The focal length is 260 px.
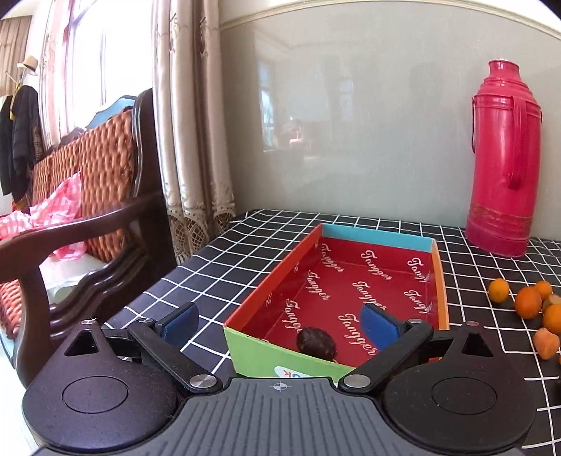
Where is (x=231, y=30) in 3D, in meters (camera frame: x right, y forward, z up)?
(-0.131, 0.527, 0.571)

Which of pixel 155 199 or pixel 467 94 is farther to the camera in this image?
pixel 155 199

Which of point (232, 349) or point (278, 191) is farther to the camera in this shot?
point (278, 191)

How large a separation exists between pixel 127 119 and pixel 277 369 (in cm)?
77.2

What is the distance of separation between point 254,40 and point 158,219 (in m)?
0.55

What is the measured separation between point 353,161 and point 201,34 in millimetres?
485

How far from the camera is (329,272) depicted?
350 millimetres

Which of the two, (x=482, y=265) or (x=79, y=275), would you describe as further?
(x=79, y=275)

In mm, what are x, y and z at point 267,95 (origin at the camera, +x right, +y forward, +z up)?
(-31, 567, 357)

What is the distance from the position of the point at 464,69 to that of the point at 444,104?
103 mm

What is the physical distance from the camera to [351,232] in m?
0.35

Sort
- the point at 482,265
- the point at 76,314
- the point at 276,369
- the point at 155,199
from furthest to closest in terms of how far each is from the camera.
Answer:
the point at 155,199
the point at 76,314
the point at 482,265
the point at 276,369

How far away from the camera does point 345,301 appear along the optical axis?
0.947 ft

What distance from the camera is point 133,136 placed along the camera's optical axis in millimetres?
615

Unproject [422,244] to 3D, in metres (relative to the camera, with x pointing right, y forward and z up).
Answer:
(0.186, 0.306, -0.003)

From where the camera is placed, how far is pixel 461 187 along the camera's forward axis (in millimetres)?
459

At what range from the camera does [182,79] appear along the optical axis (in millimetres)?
478

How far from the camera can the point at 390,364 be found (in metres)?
0.07

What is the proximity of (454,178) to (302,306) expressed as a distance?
441 mm

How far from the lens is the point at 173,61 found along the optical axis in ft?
1.50

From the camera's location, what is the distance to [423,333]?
0.265 feet

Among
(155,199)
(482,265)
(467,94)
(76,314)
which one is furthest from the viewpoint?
(155,199)

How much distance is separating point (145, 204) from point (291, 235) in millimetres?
401
